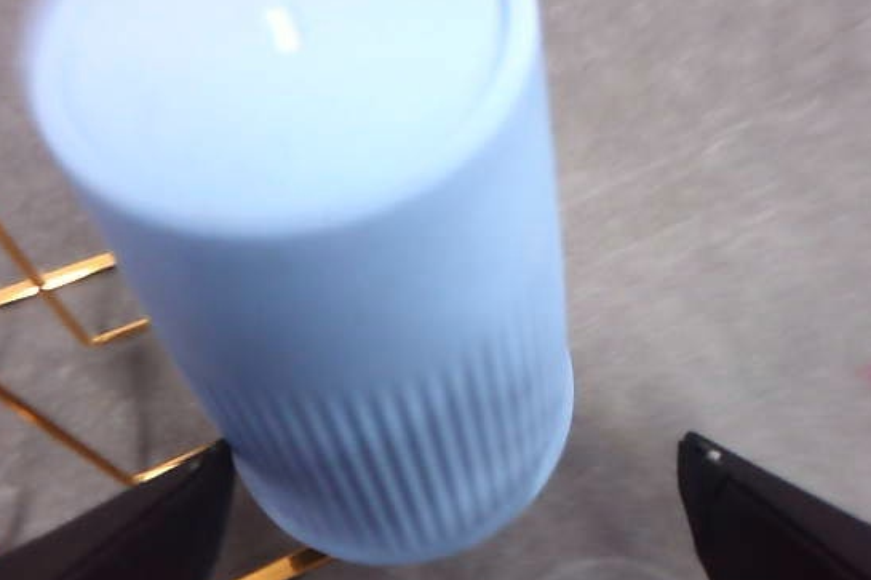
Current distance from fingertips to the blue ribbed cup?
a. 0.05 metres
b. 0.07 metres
b

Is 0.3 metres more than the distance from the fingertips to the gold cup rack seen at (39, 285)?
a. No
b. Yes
b

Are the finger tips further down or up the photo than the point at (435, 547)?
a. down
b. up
b

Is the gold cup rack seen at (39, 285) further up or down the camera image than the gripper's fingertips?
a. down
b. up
b

